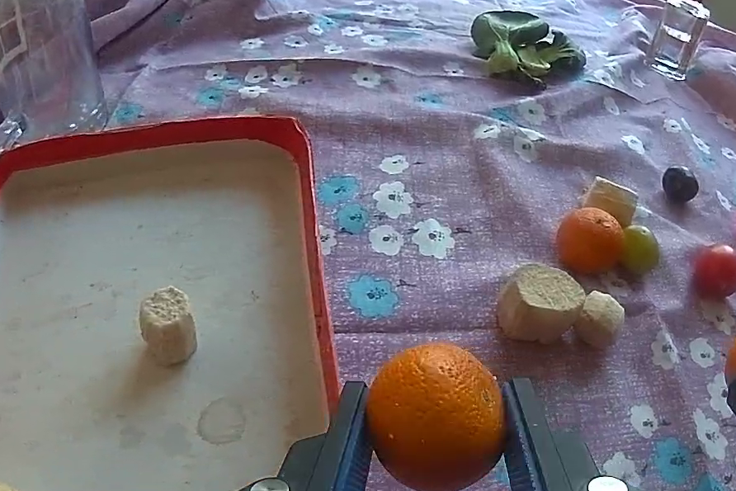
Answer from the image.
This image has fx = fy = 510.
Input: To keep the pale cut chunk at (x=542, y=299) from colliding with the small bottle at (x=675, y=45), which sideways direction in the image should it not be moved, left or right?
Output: right
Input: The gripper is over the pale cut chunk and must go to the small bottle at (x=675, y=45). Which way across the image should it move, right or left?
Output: right
